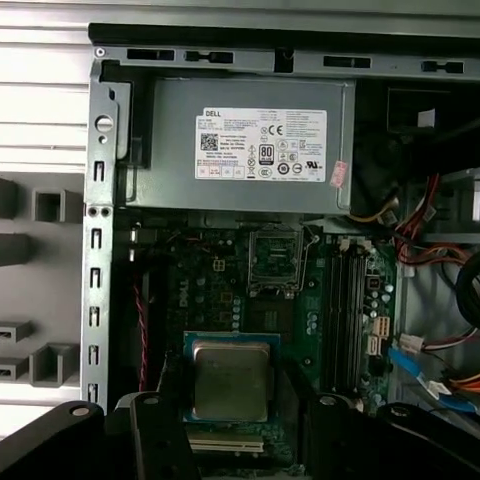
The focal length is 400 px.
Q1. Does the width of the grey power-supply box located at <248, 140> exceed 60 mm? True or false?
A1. True.

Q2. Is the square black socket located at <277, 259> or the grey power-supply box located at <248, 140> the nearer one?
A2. It looks like the grey power-supply box is nearer.

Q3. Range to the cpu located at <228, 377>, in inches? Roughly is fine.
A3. About 6 in.

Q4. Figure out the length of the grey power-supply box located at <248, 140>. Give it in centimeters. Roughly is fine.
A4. I'd guess 12 cm.

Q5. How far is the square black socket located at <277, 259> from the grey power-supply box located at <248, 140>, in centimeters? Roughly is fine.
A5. They're about 16 cm apart.

